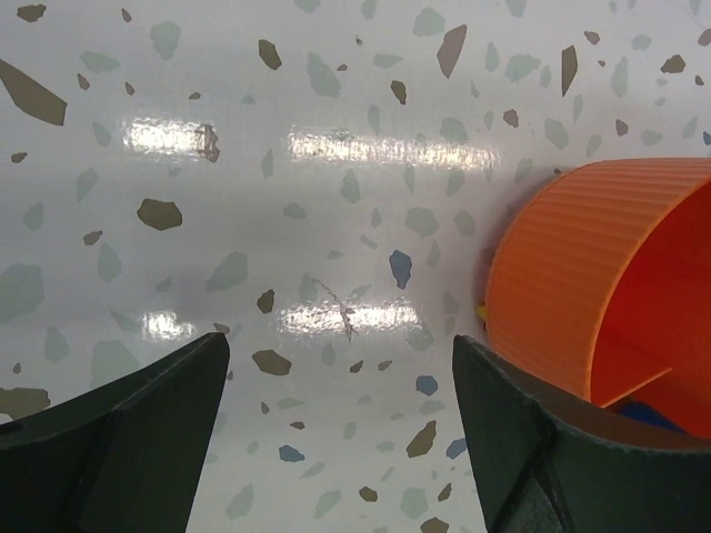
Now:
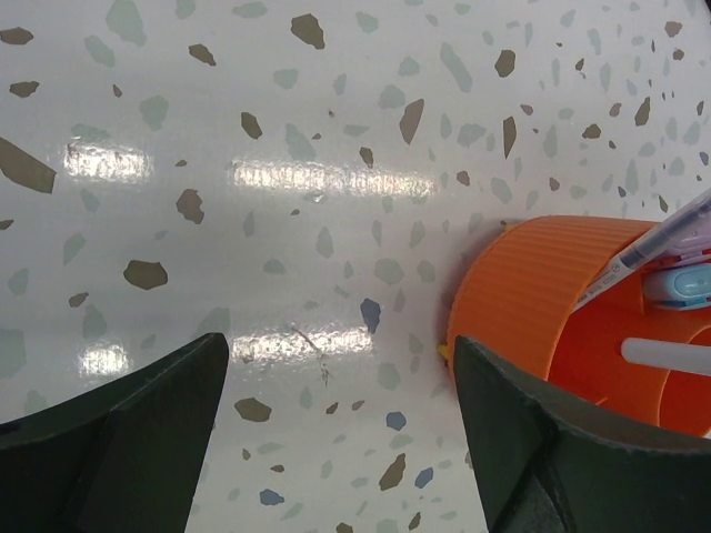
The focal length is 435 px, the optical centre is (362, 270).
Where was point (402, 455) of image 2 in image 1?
[433, 422]
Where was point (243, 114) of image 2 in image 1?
[261, 42]
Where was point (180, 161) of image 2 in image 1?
[193, 93]
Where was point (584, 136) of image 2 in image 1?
[664, 69]
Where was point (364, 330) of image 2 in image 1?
[393, 285]
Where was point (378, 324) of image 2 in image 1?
[408, 279]
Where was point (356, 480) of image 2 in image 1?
[381, 444]
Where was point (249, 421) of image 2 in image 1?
[268, 374]
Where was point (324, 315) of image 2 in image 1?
[349, 267]
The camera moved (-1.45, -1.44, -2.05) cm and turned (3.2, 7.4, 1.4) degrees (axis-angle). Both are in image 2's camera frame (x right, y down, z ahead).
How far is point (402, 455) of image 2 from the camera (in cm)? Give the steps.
In image 1: (433, 422)
Lens distortion: small
With the camera's turn undone = (433, 422) rotated by (-3.2, -7.4, -1.4) degrees = (381, 446)
Disparity in x = 381 - 402 = -21 px
Pixels from centre = 381 - 362 = 19 px
Depth = (focal length * move right - pixels from centre * move ahead) / disparity = (435 * (-1.45) - 19 * (-2.05)) / (-21) = (-630.75 - (-38.95)) / (-21) = -591.8 / (-21) = 28.2 cm
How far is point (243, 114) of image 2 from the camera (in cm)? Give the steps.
In image 1: (261, 42)
Lens distortion: small
With the camera's turn undone = (261, 42) rotated by (-3.2, -7.4, -1.4) degrees = (198, 67)
Disparity in y = 67 - 114 = -47 px
Pixels from centre = 67 - 270 = -203 px
Depth = (focal length * move down - pixels from centre * move ahead) / disparity = (435 * (-1.44) - (-203) * (-2.05)) / (-47) = (-626.4 - 416.15) / (-47) = -1042.55 / (-47) = 22.2 cm
